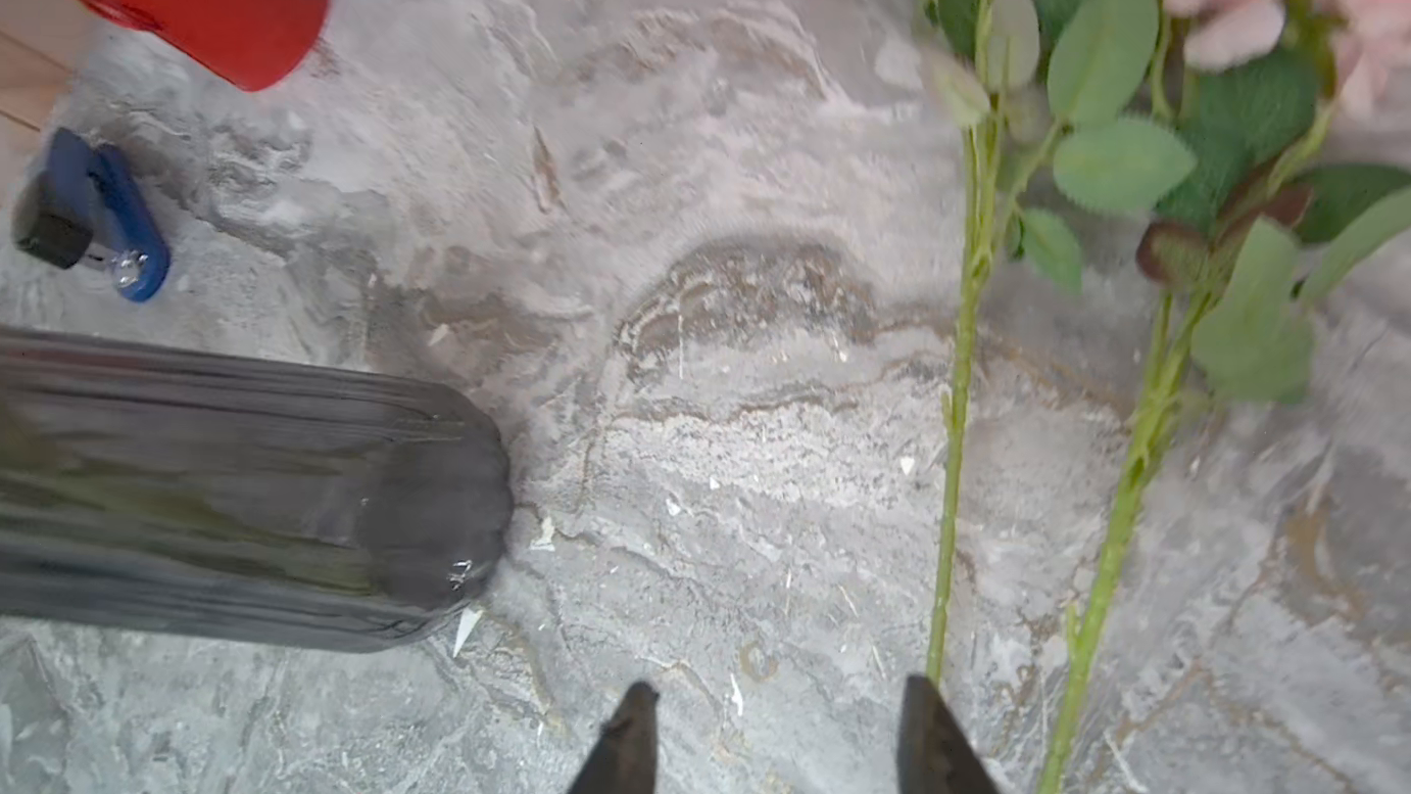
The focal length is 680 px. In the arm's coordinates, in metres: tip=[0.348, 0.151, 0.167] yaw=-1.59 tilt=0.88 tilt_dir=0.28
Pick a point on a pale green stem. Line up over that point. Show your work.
Pale green stem: at (1154, 425)
Going straight down, the gripper lands at: (936, 659)
Offset right in the image: about 0.072 m
Offset up in the image: about 0.061 m
Image right, in the arm's axes = (cos(yaw), sin(yaw)) = (cos(-1.59), sin(-1.59)) = (-0.019, -1.000)
Image up, in the arm's axes = (-sin(yaw), cos(yaw)) = (1.000, -0.019)
Move = offset right * image right + offset up * image up = 0.072 * (-0.019, -1.000) + 0.061 * (1.000, -0.019) = (0.060, -0.073) m
Target = tip + move = (0.348, 0.151) + (0.060, -0.073) = (0.408, 0.078) m
Length of the move = sqrt(0.060^2 + (-0.073)^2) = 0.094 m
Lined up already (within 0.02 m)? 0.094 >= 0.02, so no
